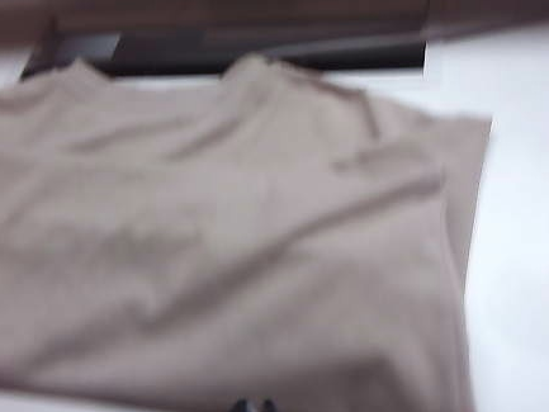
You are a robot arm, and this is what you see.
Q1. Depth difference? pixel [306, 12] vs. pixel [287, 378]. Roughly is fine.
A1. Compared with pixel [287, 378], pixel [306, 12] is farther from the lens by 194 millimeters.

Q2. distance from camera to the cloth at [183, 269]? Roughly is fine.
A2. In camera coordinates, the cloth at [183, 269] has a depth of 359 millimeters.

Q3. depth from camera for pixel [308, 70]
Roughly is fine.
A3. Pixel [308, 70] sits 464 millimeters from the camera.

